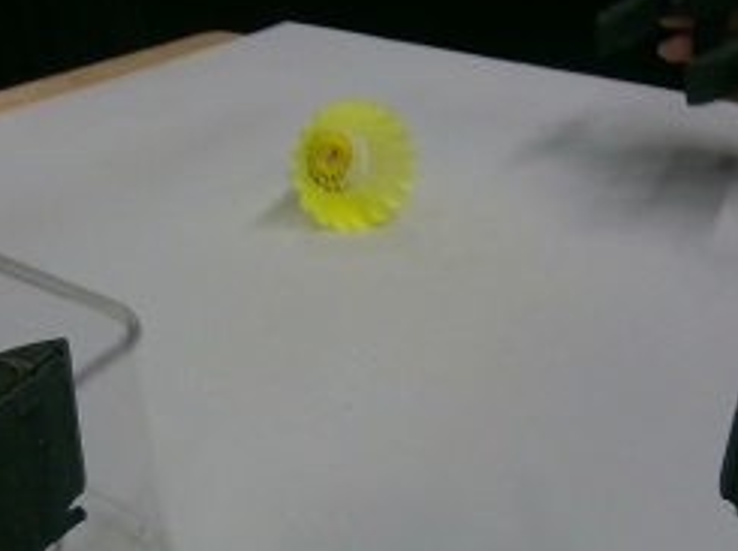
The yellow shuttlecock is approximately 6.2 centimeters in width.
